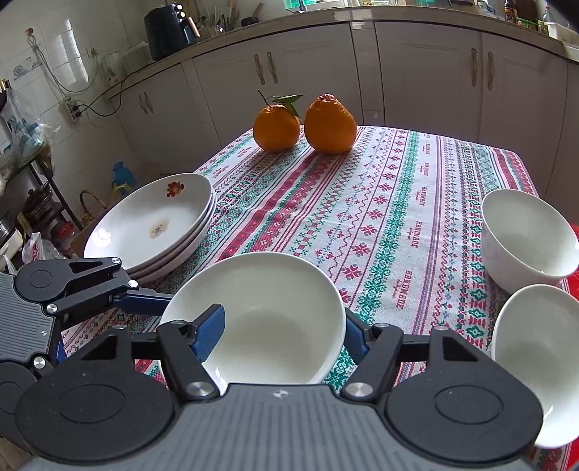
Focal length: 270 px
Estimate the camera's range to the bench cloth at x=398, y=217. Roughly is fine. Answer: Close to 11 in.
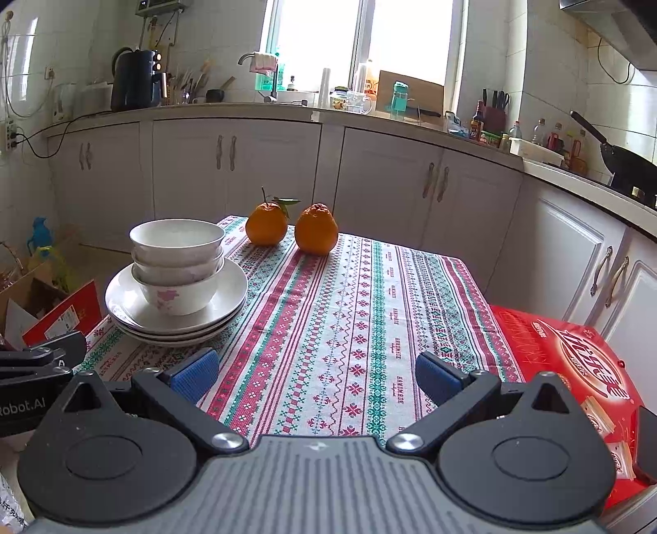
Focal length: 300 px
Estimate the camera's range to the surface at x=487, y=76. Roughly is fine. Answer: Close to 47 in.
